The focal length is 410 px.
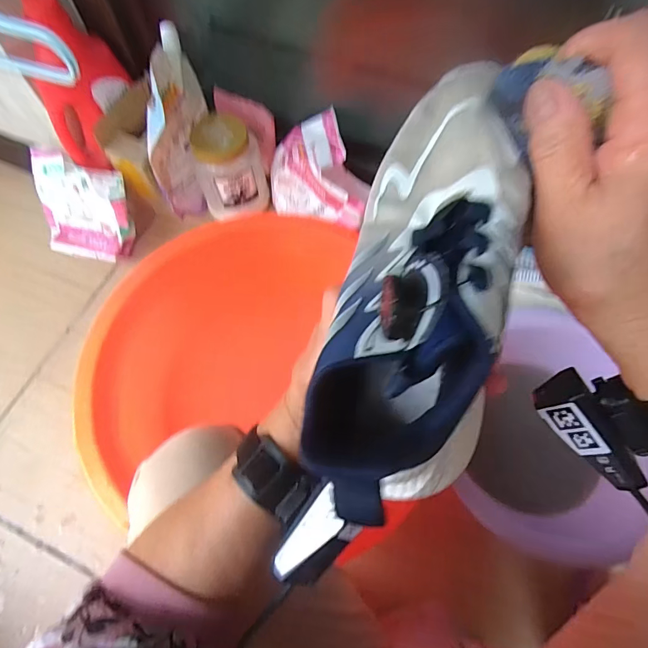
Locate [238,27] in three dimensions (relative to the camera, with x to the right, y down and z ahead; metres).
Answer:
(-0.170, -0.592, 0.811)

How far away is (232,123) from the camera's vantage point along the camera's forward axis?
64.4 centimetres

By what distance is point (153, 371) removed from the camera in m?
0.682

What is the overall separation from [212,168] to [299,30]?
0.421 meters

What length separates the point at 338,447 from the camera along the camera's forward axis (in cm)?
16.8

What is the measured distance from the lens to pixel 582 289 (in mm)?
182

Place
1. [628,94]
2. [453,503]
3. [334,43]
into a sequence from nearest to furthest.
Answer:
1. [628,94]
2. [453,503]
3. [334,43]

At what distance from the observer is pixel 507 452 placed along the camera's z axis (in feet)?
1.859

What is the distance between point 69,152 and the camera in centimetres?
73.9

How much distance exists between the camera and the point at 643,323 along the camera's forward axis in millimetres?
180

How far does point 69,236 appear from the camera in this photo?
82.8 cm

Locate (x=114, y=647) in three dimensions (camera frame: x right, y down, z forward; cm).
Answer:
(-11.6, 18.0, 22.6)

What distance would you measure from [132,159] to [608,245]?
837 millimetres

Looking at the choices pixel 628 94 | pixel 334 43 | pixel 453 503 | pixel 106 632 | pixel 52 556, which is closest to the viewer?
pixel 628 94

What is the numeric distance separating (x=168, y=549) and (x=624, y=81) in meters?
0.342

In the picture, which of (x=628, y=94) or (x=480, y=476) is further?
(x=480, y=476)

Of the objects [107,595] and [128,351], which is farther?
[128,351]

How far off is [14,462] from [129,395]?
0.786 feet

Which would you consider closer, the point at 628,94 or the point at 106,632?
the point at 628,94

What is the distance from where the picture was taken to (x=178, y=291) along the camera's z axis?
27.44 inches

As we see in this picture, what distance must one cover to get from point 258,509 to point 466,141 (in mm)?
248

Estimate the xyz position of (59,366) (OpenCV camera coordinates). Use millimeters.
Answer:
(-489, 78, 752)

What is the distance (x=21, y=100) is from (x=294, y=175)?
49.8 cm
